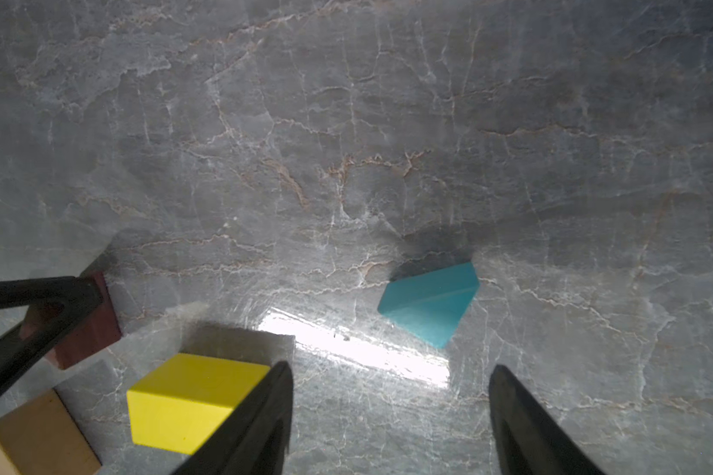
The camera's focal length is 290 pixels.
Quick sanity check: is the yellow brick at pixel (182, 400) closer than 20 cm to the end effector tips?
Yes

